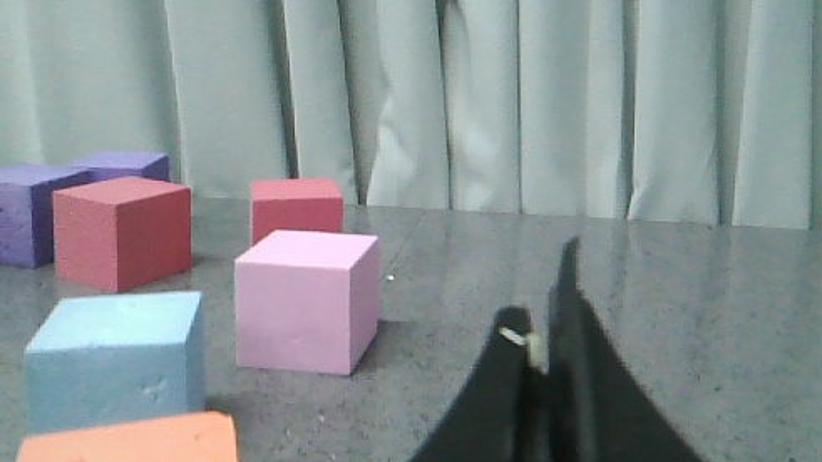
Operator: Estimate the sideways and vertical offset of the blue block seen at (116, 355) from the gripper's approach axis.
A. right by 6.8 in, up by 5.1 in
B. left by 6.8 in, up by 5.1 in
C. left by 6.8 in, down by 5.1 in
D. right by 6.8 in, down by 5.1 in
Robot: C
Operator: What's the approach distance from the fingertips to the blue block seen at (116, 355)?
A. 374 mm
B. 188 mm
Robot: B
